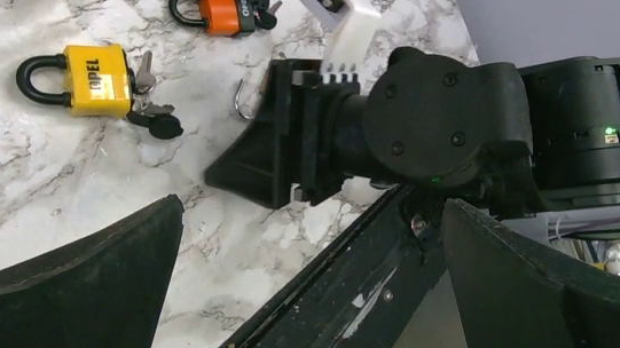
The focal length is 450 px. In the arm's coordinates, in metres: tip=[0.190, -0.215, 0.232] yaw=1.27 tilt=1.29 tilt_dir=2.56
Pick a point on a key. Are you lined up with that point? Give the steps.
Key: pixel (146, 81)
Where the gripper would land, going straight down: (97, 250)
Error right in the picture: about 0.015 m
Error up in the picture: about 0.127 m
Picture right, in the arm's axes = (cos(yaw), sin(yaw)) = (cos(1.27), sin(1.27)) = (0.296, 0.955)
Picture up, in the arm's axes = (-sin(yaw), cos(yaw)) = (-0.955, 0.296)
Move = error right * picture right + error up * picture up = 0.015 * (0.296, 0.955) + 0.127 * (-0.955, 0.296) = (-0.117, 0.052) m
New position = tip + move = (0.190, -0.215) + (-0.117, 0.052) = (0.073, -0.163) m
Length of the move = sqrt((-0.117)^2 + 0.052^2) = 0.128 m
Lined up (within 0.02 m)? 0.128 >= 0.02, so no
